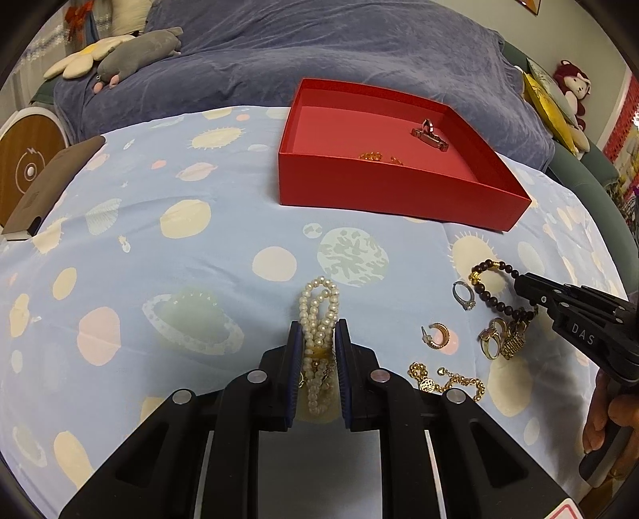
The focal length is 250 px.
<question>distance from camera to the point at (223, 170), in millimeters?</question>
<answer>The point at (223, 170) sits about 212 millimeters away.</answer>
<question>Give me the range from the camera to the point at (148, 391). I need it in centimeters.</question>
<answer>10.5 centimeters, roughly.</answer>
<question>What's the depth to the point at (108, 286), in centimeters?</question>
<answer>Estimated at 13.5 centimeters.</answer>
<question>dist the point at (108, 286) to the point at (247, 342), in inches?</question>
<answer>Best guess: 4.8 inches.</answer>
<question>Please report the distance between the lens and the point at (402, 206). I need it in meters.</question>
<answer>The depth is 0.193 meters.</answer>
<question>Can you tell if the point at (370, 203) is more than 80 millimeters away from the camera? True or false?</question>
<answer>true</answer>
